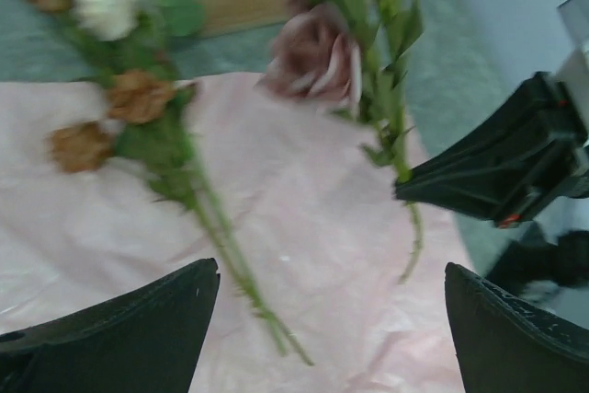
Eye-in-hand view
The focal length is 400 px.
**Question:** Rotating the image by a half turn, which half holds the rust rose at (141, 94), right or left?
**Answer:** Right.

**Question:** Suppose a robot drags the rust rose at (141, 94) a little to the right. Relative to the image, is that away from the centre or toward the centre?
**Answer:** Toward the centre.

